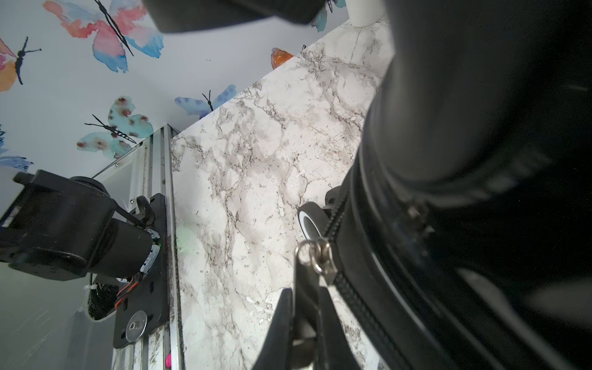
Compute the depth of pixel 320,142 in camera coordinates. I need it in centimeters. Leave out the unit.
29.7
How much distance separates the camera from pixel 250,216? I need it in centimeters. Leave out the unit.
27.8
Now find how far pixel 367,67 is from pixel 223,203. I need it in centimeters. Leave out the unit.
30.6
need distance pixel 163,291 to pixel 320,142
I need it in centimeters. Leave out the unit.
27.2
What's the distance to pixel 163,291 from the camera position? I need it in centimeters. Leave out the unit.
25.7
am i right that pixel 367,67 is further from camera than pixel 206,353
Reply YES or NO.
YES
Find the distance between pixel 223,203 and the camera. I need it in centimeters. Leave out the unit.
30.6
